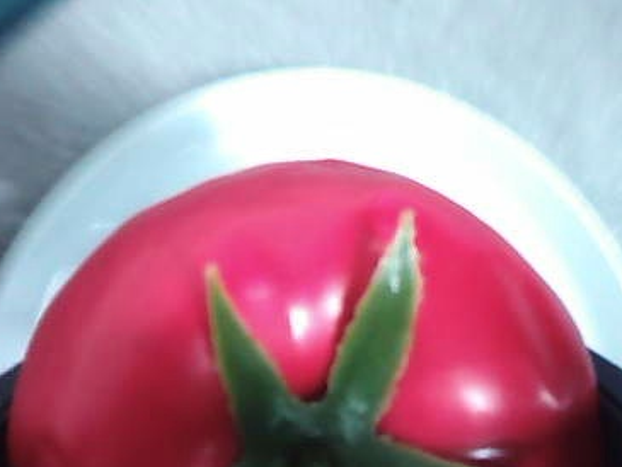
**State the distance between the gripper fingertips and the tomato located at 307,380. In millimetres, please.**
34 mm

